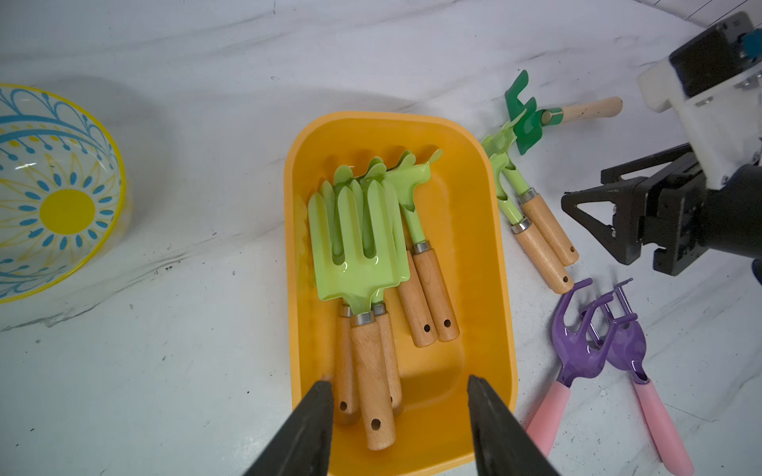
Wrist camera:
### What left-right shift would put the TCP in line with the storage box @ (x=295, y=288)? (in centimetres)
6.4 cm left.

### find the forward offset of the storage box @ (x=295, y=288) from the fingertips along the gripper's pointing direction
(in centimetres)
Approximately 7.9 cm.

